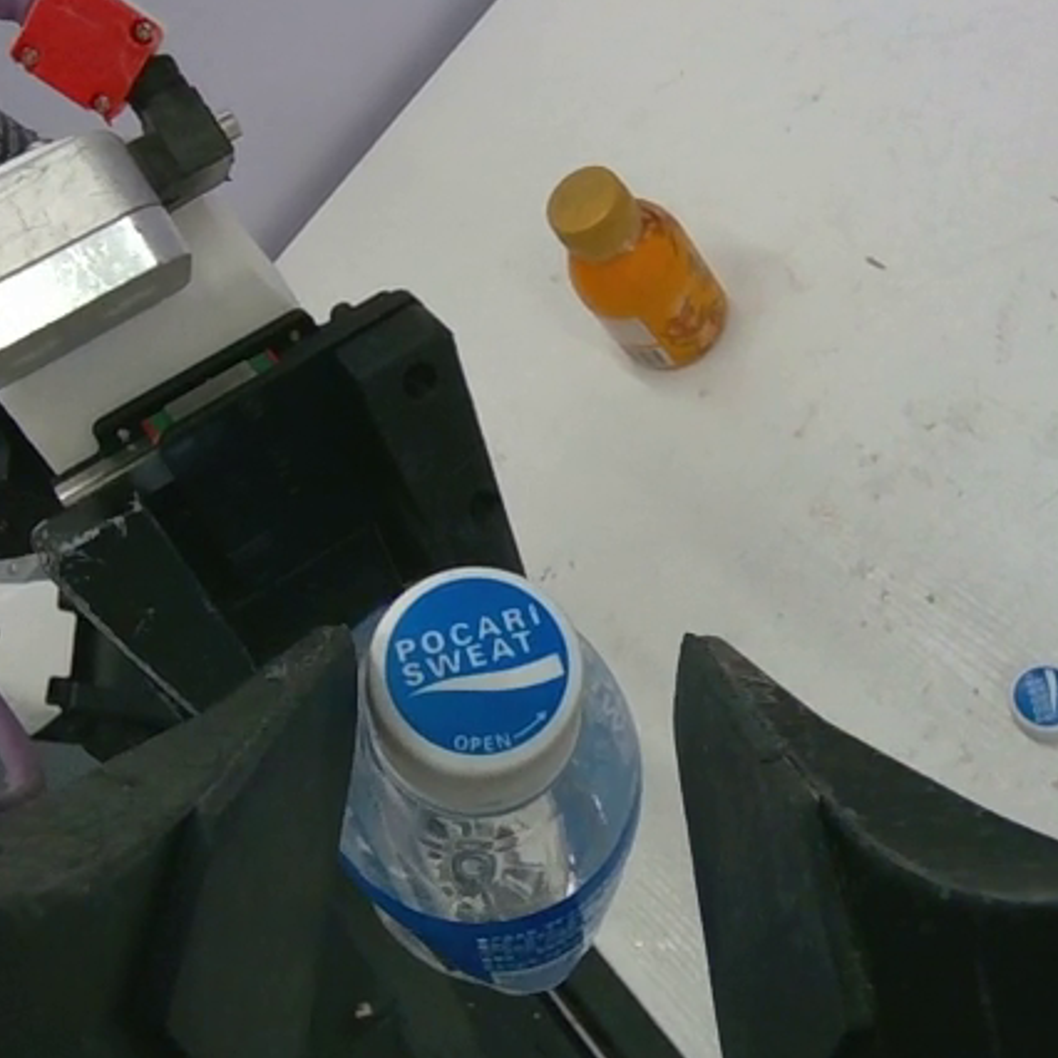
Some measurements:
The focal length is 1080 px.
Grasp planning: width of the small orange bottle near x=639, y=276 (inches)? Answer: 2.4 in
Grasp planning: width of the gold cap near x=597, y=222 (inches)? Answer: 1.6 in
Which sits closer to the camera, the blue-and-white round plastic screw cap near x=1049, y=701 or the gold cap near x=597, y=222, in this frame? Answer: the blue-and-white round plastic screw cap
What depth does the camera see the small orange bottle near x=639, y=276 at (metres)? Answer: 0.535 m
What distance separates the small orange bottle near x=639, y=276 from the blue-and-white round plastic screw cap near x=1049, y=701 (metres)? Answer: 0.268 m
